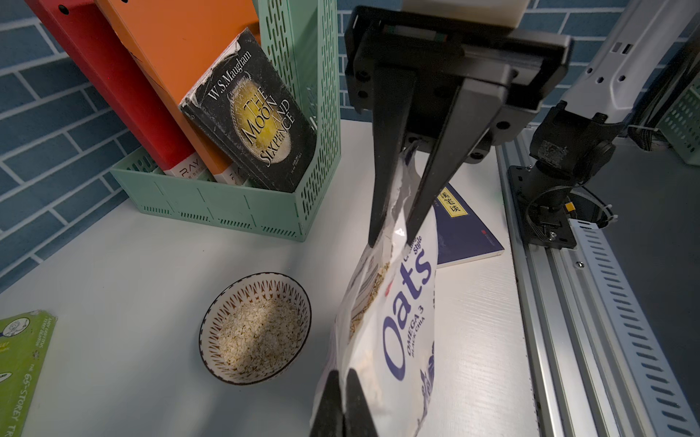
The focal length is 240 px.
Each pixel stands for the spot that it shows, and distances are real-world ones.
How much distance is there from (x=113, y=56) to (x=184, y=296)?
0.955 ft

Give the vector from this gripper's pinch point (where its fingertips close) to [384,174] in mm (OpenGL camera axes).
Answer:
(22, 80, -32)

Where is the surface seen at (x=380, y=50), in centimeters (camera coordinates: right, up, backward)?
(1.8, 8.3, -11.8)

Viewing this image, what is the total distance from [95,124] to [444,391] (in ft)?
2.167

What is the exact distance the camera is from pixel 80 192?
42.7 centimetres

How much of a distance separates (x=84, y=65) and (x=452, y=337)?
517 mm

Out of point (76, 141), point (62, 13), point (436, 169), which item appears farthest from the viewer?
point (76, 141)

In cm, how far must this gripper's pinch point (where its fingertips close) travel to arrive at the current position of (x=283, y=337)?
19.1

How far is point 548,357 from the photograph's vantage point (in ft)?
0.899

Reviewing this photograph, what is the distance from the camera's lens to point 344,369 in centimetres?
7.9

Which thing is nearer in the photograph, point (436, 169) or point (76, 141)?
point (436, 169)

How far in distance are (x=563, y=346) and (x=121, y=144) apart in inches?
30.06

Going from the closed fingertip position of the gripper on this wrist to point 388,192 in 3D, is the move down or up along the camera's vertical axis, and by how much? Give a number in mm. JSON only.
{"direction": "up", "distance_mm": 70}

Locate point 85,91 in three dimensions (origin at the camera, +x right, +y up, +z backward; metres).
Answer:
(-0.431, 0.228, -0.414)

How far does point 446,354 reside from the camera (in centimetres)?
27.6

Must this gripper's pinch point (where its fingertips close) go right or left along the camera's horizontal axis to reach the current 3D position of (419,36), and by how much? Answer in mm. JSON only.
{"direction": "right", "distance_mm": 35}

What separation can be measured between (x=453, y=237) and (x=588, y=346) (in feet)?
0.614

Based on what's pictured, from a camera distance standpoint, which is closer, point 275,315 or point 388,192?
point 388,192

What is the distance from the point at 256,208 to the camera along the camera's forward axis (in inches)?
14.18

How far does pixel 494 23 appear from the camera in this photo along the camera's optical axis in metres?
0.101

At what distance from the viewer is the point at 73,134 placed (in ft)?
1.338

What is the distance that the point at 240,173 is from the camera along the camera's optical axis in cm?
37.3

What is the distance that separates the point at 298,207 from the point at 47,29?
0.312 meters

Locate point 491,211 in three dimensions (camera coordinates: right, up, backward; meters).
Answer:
(0.256, 0.036, -0.421)

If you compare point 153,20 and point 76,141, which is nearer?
point 153,20

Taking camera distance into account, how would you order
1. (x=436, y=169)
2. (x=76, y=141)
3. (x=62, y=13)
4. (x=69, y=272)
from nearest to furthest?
(x=436, y=169) → (x=62, y=13) → (x=69, y=272) → (x=76, y=141)

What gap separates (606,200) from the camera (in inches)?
17.10
